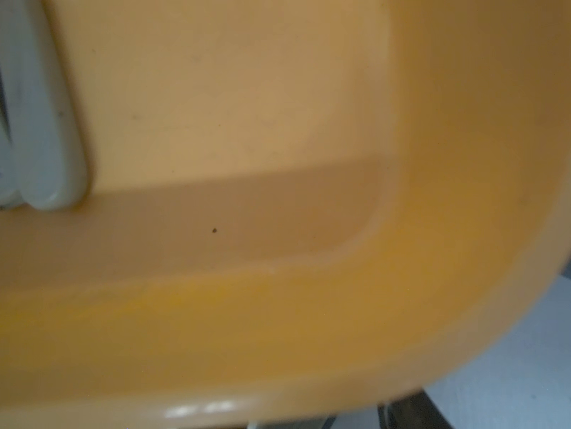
Give the 3D distance separating point 250,354 and point 138,201. -> 78 mm
If I'm looking through this camera, how far away is point 96,162? -> 104 mm
Depth to point 196,155, please. -> 97 mm
I need the depth offset of point 70,192 relative to point 250,354, please. -> 47 mm
